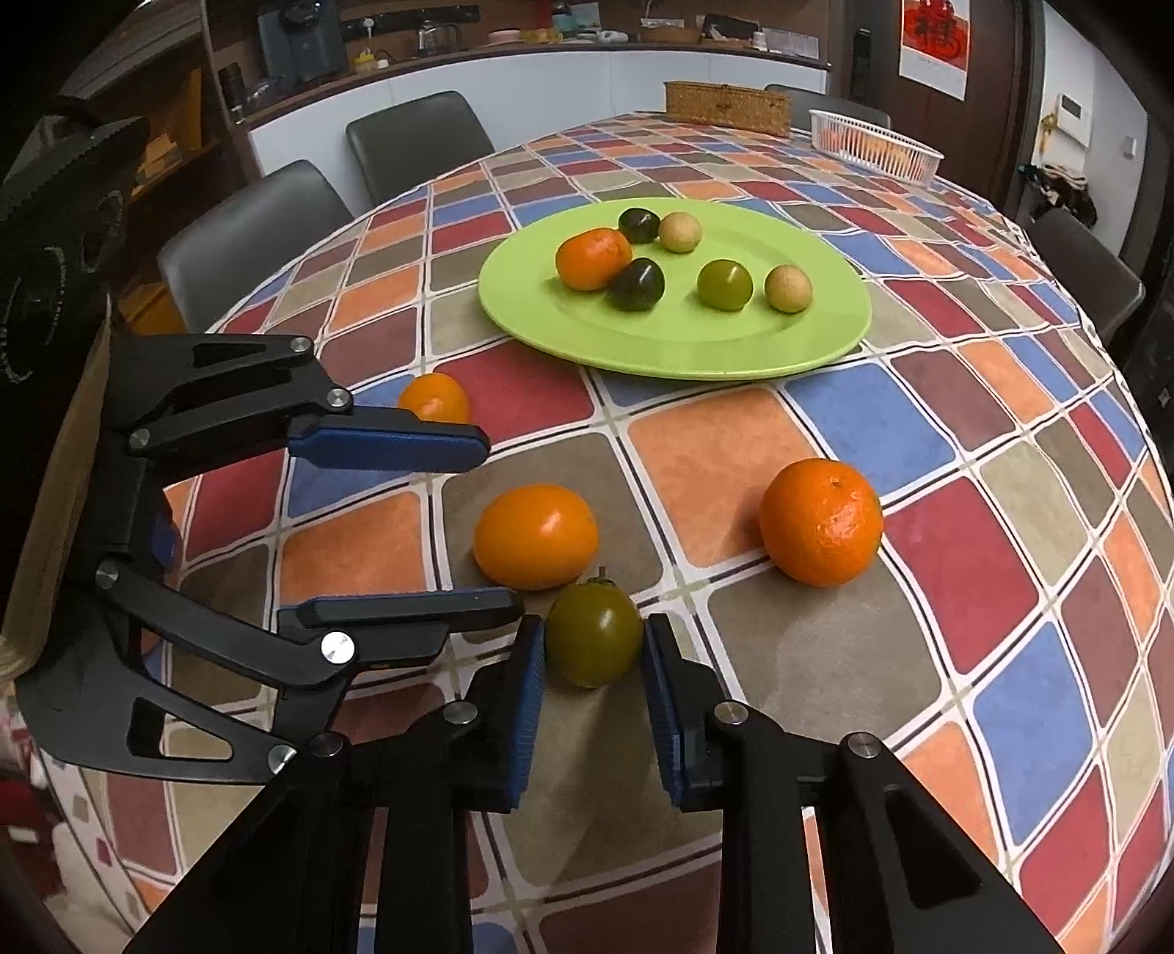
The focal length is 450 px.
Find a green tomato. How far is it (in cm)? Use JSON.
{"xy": [593, 635], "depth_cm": 10.5}
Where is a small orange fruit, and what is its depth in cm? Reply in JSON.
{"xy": [434, 398], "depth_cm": 16.0}
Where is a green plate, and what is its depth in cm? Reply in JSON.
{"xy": [734, 352], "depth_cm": 17.7}
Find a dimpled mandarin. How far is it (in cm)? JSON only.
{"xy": [821, 521], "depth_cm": 11.4}
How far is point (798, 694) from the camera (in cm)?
11.5
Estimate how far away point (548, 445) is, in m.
0.174
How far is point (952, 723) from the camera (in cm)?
10.0
